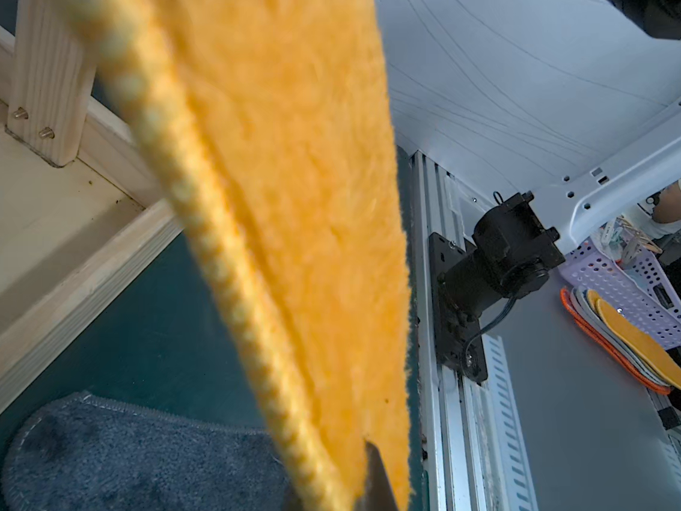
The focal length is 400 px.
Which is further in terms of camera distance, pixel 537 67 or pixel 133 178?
pixel 537 67

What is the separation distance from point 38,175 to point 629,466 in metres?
0.73

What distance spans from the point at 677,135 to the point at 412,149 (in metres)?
0.41

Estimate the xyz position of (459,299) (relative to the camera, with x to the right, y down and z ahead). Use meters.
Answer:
(0.145, 0.048, 0.493)

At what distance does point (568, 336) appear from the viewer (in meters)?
0.66

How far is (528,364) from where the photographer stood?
546 mm

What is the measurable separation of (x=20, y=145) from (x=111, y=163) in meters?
0.06

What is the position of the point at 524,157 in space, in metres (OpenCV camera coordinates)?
(0.335, -0.169, 0.727)

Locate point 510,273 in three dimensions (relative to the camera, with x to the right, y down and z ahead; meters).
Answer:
(0.185, 0.018, 0.440)

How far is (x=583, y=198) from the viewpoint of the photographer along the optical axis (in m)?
0.41

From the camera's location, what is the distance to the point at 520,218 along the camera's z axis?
0.44 m

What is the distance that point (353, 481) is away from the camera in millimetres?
76

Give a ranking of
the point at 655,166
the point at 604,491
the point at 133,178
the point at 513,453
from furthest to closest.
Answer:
the point at 604,491 > the point at 513,453 > the point at 655,166 > the point at 133,178

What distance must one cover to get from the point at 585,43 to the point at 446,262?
0.38 meters

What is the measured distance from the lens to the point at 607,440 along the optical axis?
0.55 metres

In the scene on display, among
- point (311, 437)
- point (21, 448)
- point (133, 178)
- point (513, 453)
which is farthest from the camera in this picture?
point (513, 453)

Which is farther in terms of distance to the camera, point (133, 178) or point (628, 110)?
point (628, 110)

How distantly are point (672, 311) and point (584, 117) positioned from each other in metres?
0.48

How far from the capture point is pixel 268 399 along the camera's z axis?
63 millimetres

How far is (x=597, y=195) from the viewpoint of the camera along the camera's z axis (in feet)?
1.33

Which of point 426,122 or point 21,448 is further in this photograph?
point 426,122

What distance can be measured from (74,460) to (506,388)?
435 mm

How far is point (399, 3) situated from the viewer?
1.918ft
